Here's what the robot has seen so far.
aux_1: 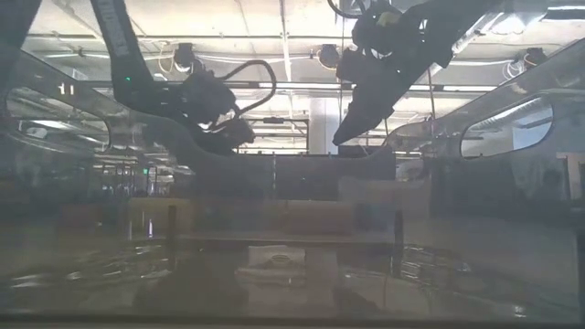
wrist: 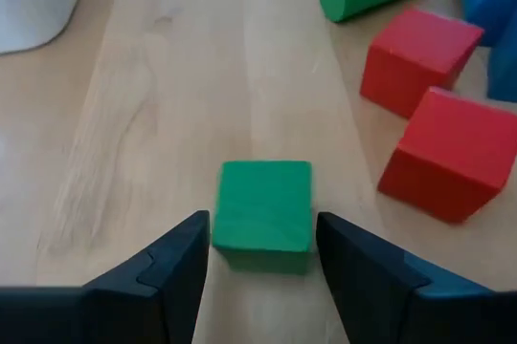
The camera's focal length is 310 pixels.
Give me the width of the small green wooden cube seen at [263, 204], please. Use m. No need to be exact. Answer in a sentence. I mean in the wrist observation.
To grasp the small green wooden cube seen at [263, 204], the gripper must open about 0.03 meters.
